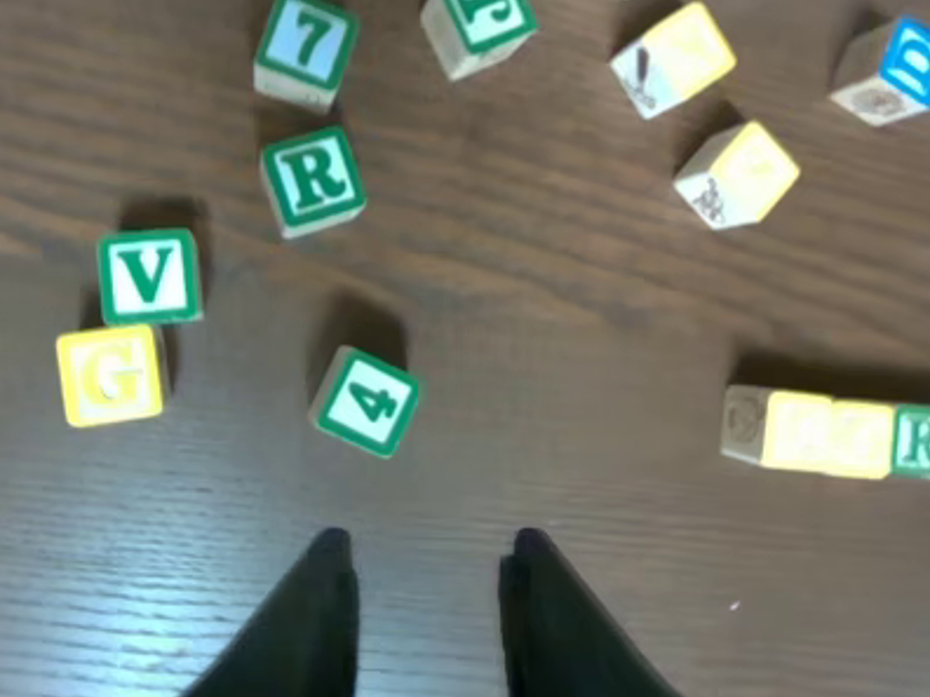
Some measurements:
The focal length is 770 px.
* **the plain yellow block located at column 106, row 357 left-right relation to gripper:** Left.
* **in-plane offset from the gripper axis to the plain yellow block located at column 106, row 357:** Left 10 cm, then down 5 cm.
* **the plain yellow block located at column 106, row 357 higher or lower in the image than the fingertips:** Higher.
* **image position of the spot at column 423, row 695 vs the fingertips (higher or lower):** Lower.
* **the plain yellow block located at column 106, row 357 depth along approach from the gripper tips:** 14 cm.
